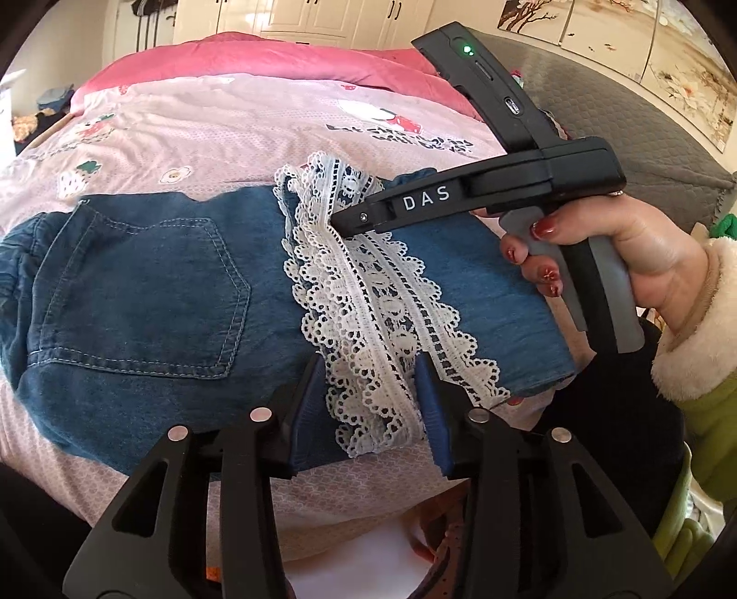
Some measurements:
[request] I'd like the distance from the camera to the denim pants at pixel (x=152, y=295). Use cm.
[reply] 10 centimetres
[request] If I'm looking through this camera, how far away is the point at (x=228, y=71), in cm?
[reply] 47 centimetres
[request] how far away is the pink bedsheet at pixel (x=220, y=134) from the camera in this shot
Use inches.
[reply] 11 inches
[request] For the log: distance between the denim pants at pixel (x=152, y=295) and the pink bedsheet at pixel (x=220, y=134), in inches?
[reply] 11 inches
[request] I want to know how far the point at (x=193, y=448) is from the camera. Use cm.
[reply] 6 centimetres
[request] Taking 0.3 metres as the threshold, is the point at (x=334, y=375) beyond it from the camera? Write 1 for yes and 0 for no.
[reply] 0
